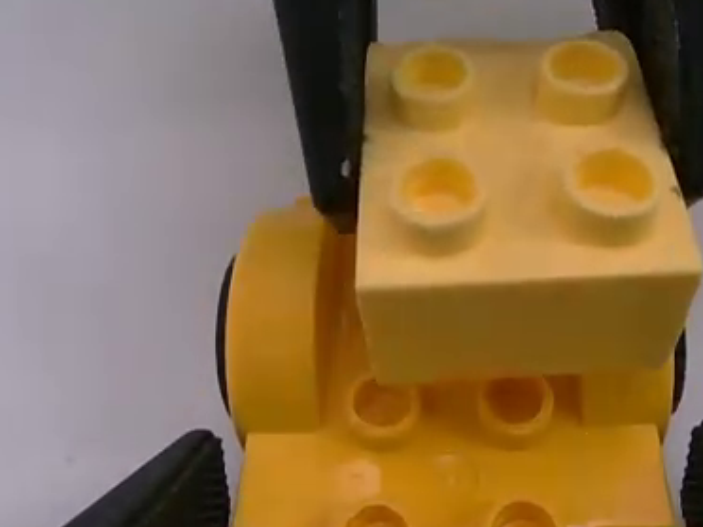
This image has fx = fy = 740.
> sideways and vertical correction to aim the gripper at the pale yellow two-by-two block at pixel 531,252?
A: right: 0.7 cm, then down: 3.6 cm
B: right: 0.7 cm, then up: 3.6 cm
B: right: 0.7 cm, then up: 3.6 cm
